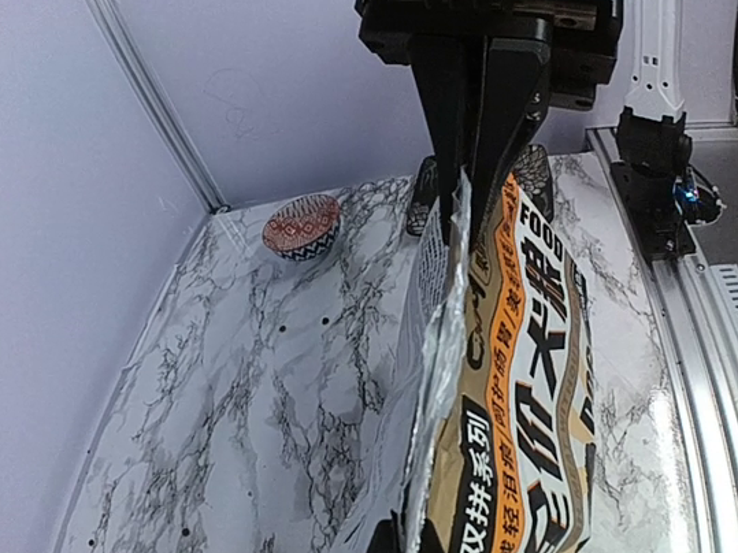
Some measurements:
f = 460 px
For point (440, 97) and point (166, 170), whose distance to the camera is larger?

point (166, 170)

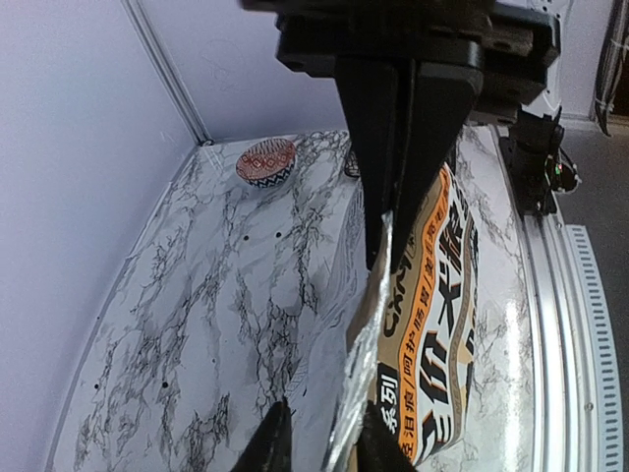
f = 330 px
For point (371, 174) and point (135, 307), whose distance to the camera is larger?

point (135, 307)

